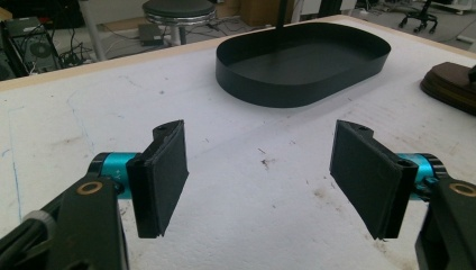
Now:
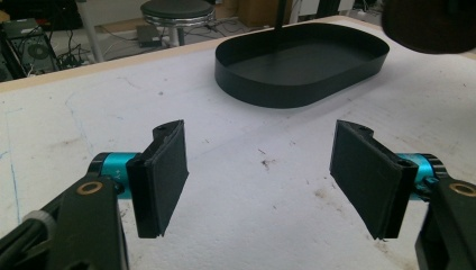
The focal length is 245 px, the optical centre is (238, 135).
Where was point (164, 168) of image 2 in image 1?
on the gripper
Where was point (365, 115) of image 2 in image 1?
[365, 115]
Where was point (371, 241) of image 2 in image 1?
[369, 241]
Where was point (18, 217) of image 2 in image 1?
[20, 215]
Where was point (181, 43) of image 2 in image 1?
[182, 42]
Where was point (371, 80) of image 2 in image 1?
[371, 80]
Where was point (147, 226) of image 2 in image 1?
on the gripper
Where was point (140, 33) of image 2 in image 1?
[142, 31]
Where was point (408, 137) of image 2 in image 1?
[408, 138]
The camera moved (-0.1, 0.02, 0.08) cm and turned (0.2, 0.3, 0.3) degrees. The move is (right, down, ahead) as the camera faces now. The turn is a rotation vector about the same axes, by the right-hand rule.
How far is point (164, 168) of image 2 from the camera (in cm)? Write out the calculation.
In image 1: it moves with the camera, so can't triangulate
Depth: about 8.2 cm
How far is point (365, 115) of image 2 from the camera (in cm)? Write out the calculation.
In image 1: (365, 115)
Lens distortion: small
Corrected for the turn = (365, 115) rotated by (-0.2, -0.3, -0.3) degrees = (363, 115)
Parallax in x = 363 - 365 = -2 px, too small to triangulate
Depth: about 28.3 cm
